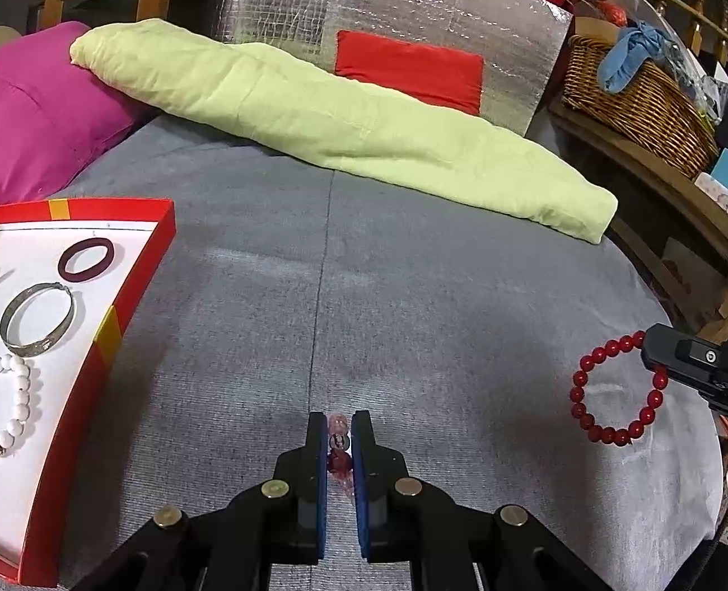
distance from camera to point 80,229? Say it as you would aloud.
Twenty-two centimetres
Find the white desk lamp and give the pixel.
No white desk lamp in this image
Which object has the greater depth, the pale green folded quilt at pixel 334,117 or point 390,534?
The pale green folded quilt at pixel 334,117
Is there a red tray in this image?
Yes
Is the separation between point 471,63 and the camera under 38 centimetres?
No
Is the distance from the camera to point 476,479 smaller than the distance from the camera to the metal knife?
Not in this picture
